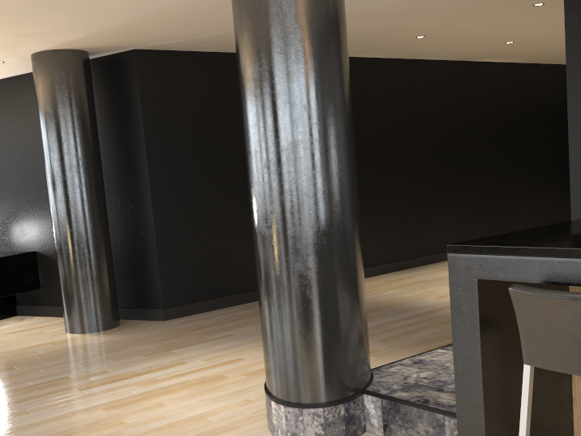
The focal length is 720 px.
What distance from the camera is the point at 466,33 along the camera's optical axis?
814 centimetres

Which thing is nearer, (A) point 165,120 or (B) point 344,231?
(B) point 344,231

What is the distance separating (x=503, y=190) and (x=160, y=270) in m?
5.85

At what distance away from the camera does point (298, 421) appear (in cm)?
357

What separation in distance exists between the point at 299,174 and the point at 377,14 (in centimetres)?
365

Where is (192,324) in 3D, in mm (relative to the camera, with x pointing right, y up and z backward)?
(-965, -1049, -6985)

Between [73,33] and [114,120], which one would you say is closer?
[73,33]

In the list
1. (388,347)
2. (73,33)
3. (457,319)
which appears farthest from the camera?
(73,33)

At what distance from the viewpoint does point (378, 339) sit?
5.74 meters

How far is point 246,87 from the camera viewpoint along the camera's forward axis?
3.62 m

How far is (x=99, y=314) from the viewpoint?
6.99 metres

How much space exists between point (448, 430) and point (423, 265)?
654cm

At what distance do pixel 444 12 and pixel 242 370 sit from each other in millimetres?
3907

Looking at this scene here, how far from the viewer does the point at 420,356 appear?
432cm

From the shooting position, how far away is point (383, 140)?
930 cm

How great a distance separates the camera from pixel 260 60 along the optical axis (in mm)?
3501

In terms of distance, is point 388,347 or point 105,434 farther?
point 388,347

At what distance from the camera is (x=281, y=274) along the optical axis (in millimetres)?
3545

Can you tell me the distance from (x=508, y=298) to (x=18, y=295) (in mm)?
6998

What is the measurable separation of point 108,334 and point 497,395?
4.89 meters

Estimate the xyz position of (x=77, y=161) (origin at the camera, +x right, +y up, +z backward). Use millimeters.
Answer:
(-2052, 546, -6879)

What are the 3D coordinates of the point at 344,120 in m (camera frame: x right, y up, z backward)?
(0.27, 0.49, -3.66)

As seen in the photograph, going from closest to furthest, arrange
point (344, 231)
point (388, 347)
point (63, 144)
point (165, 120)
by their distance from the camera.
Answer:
point (344, 231) → point (388, 347) → point (63, 144) → point (165, 120)
